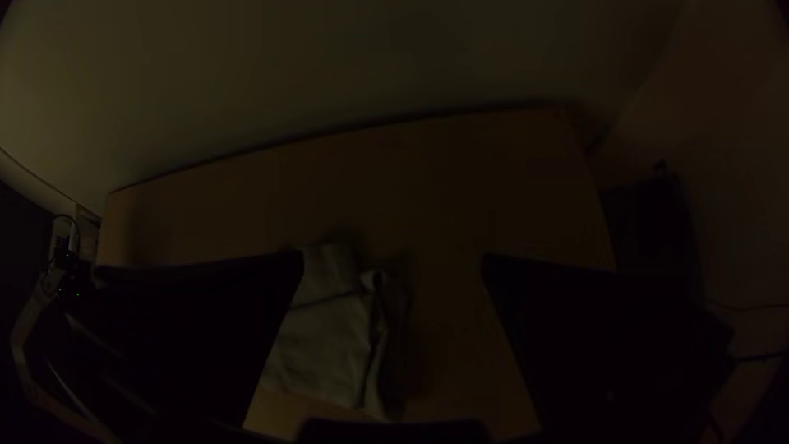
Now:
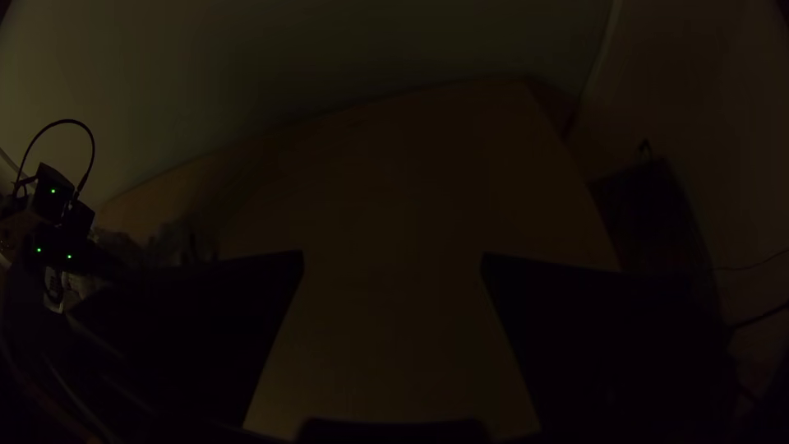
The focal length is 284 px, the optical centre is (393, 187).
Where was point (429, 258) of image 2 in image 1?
[458, 310]
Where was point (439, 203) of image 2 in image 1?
[473, 254]
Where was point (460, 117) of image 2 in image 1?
[502, 154]
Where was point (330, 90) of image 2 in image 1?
[361, 104]
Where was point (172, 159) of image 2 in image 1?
[180, 158]
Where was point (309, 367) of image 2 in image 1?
[338, 398]
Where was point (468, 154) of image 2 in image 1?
[507, 201]
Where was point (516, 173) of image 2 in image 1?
[550, 226]
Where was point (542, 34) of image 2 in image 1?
[593, 65]
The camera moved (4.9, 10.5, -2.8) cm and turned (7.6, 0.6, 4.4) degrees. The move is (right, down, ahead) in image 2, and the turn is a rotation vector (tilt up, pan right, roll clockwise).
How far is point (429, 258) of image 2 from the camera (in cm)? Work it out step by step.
Match in image 1: (458, 310)
Lens distortion: too large to triangulate
Depth: about 33.3 cm
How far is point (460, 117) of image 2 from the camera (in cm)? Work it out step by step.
Match in image 1: (502, 154)
Lens distortion: small
Corrected for the turn = (502, 154) rotated by (-7.6, -0.6, -4.4) degrees = (496, 184)
Shift in y = 184 - 117 = 67 px
Pixels from centre = 184 - 187 = -3 px
Depth = (focal length * move down - pixels from centre * move ahead) / shift = (284 * 10.5 - (-3) * (-2.8)) / 67 = (2982 - 8.4) / 67 = 2973.6 / 67 = 44.4 cm
